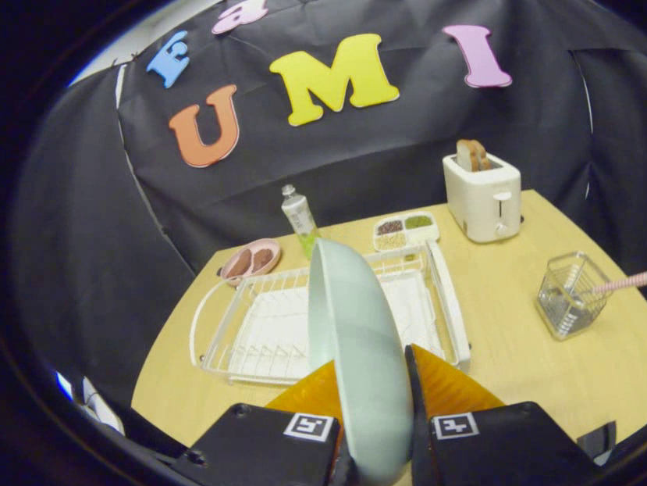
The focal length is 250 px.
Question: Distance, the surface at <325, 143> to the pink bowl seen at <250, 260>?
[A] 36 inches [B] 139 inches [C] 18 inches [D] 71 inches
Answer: C

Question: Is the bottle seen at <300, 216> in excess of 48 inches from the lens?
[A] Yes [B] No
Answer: B

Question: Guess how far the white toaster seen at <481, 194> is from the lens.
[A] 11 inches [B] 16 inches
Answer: B

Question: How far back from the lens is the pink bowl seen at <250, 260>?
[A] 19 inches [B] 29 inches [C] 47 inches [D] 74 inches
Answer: B

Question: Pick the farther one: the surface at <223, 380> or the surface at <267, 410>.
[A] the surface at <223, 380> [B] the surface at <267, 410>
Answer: A

